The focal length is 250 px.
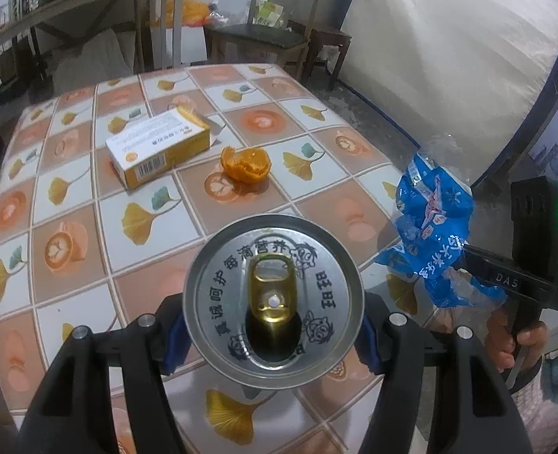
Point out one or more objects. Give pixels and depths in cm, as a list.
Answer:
- red drink can (273, 308): 8.4 cm

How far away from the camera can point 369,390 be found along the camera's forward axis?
6.71 inches

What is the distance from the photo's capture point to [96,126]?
28.1cm

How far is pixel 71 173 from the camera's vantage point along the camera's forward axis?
226 mm

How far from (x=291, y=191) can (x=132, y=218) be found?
6.96 inches

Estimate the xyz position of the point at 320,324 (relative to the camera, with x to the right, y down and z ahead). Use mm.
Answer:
(15, 36, 85)

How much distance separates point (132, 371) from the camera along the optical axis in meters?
0.053

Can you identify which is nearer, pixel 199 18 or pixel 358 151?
pixel 358 151

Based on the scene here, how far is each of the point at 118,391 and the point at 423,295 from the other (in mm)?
308

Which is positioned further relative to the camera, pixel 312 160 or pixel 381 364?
pixel 312 160

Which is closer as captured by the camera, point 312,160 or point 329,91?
point 312,160

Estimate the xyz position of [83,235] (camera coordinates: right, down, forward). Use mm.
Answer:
(-200, 13, 192)

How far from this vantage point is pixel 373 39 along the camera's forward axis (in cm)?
123.6

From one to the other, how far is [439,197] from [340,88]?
176.3cm

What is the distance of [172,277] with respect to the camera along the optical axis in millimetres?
196

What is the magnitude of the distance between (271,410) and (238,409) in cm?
2.6

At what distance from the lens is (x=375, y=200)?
0.292 m

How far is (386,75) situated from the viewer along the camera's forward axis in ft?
4.224
